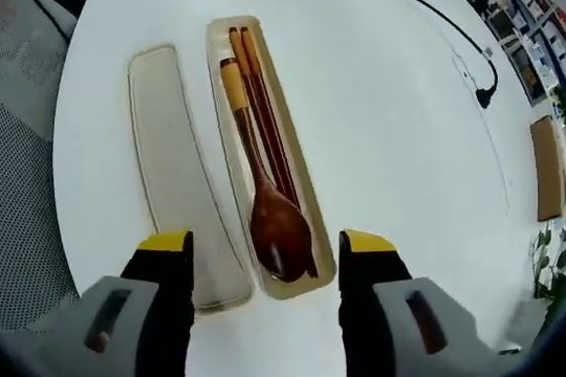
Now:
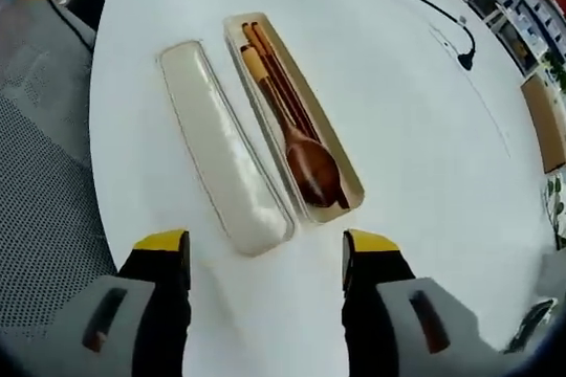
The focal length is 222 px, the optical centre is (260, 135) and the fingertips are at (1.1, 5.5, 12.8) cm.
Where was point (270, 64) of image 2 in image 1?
[254, 87]
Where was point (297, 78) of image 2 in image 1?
[281, 109]
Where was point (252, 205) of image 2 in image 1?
[208, 259]
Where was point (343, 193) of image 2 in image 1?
[313, 261]
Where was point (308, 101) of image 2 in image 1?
[290, 141]
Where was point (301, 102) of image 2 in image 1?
[282, 144]
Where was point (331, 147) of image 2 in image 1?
[307, 201]
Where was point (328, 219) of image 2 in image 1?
[287, 296]
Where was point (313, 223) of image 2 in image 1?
[270, 299]
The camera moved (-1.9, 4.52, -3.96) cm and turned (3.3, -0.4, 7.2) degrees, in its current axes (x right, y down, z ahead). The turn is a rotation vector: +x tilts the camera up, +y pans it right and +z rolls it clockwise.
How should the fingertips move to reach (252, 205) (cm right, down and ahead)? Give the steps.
Same point in image 1: (208, 259)
Lens distortion: too large to triangulate
Depth ≈ 17.3 cm
Right of the camera ≈ -0.6 cm
Down from the camera ≈ 5.7 cm
From the fingertips = (right, down, depth) - fingertips = (-0.6, 5.7, 17.3) - (1.1, 5.5, 12.8) = (-1.7, 0.2, 4.5) cm
Between the fingers? no
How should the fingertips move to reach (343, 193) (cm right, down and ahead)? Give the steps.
Same point in image 1: (313, 261)
Lens distortion: too large to triangulate
Depth ≈ 15.9 cm
Right of the camera ≈ 6.4 cm
Down from the camera ≈ 4.5 cm
From the fingertips = (right, down, depth) - fingertips = (6.4, 4.5, 15.9) - (1.1, 5.5, 12.8) = (5.3, -1.0, 3.1) cm
Between the fingers? no
